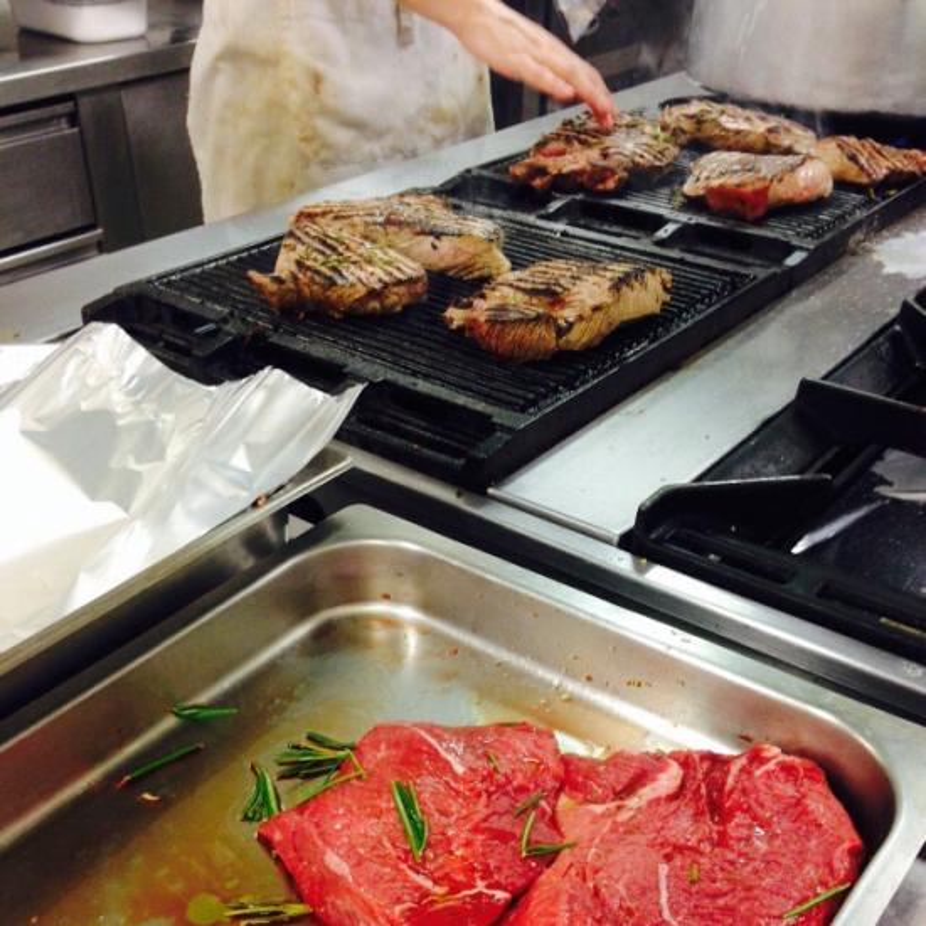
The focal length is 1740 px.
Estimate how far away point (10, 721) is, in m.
0.85
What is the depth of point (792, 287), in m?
1.27
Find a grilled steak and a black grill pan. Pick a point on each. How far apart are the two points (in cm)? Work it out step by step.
Grilled steak: pixel (558, 307), depth ~ 112.5 cm
Black grill pan: pixel (433, 361), depth ~ 111.9 cm
Difference across the image ~ 8.8 cm
Depth difference = 112.5 - 111.9 = 0.6 cm
Total distance = sqrt(difference across the image**2 + depth difference**2) = sqrt(8.8**2 + 0.6**2) = 8.8 cm
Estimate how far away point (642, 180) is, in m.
1.47
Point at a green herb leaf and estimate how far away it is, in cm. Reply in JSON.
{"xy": [315, 756], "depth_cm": 87.8}
